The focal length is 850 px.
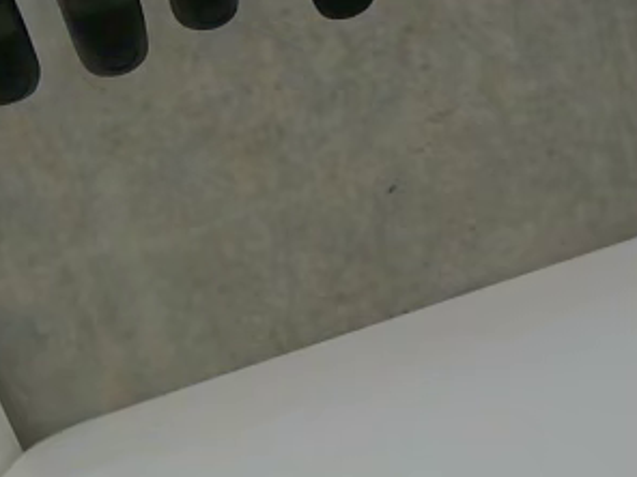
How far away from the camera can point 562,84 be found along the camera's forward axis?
2.197 ft

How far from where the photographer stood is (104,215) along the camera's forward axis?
68.6 centimetres

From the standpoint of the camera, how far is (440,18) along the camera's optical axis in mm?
665

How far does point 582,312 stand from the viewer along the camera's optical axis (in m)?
0.552

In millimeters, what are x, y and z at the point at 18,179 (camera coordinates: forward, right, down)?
(684, -233, -44)

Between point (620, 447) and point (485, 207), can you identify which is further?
point (485, 207)

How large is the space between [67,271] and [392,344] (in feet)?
0.884

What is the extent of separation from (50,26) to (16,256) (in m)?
0.179

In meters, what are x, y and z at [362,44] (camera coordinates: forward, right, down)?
(0.668, 0.035, -0.148)

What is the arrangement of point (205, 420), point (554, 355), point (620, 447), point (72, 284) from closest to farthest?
point (620, 447) < point (554, 355) < point (205, 420) < point (72, 284)

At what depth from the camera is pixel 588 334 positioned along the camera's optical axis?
507mm

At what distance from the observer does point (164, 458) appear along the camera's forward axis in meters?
0.544

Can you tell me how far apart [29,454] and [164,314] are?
0.152 m

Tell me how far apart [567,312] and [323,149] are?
23.3 cm

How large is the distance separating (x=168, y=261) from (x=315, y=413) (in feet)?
0.713

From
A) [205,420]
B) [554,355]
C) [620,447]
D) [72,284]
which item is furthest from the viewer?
[72,284]

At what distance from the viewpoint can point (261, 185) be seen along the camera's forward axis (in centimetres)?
68.1

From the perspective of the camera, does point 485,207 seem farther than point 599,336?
Yes

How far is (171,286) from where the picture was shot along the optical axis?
0.692 m

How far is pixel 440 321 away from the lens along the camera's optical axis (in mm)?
637

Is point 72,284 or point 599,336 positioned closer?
point 599,336

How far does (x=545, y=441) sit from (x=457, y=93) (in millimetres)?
354

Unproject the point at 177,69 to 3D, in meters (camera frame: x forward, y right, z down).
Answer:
(0.672, -0.106, -0.127)
